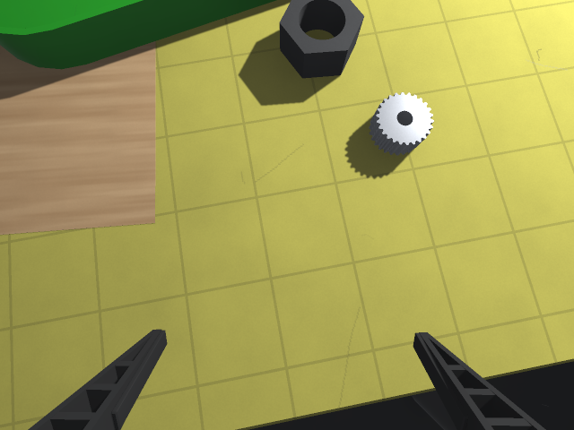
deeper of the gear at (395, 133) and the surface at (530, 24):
surface at (530, 24)
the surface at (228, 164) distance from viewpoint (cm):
16.3
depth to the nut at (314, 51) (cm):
15.3
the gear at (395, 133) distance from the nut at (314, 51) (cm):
5.9
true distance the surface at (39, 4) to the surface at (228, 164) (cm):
14.9
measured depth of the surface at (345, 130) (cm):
16.7
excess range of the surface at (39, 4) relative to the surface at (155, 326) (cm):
2.9
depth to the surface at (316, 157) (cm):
16.4
